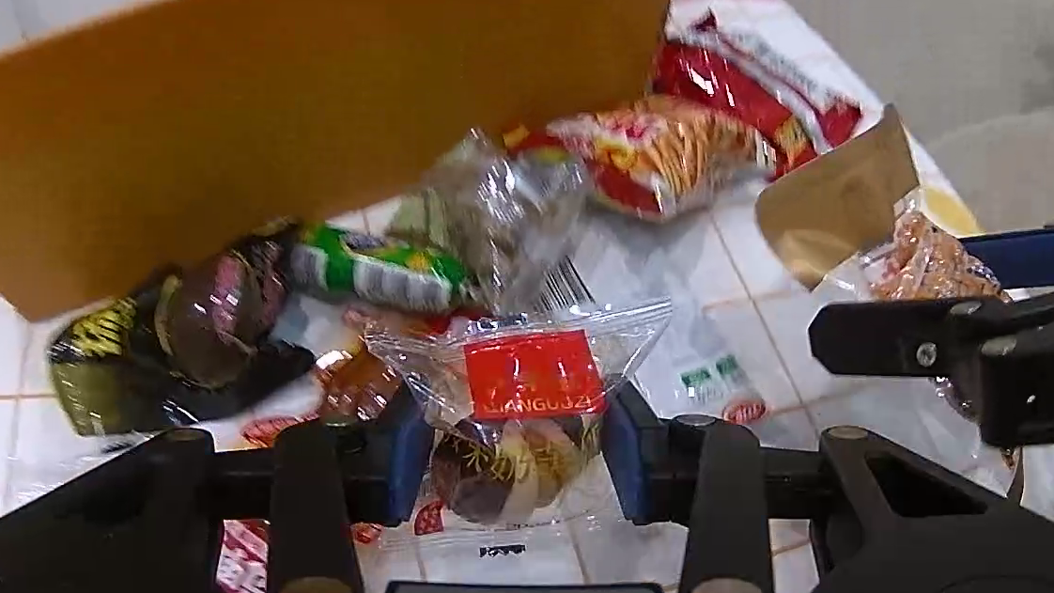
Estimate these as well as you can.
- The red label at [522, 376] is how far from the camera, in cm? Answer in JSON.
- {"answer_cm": 13.8}
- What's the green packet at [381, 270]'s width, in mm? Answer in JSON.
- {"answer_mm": 22}
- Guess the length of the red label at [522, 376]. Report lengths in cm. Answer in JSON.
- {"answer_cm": 2.6}
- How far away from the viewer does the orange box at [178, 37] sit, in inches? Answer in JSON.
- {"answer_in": 7.2}
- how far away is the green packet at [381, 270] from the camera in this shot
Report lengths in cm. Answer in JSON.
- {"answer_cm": 22.4}
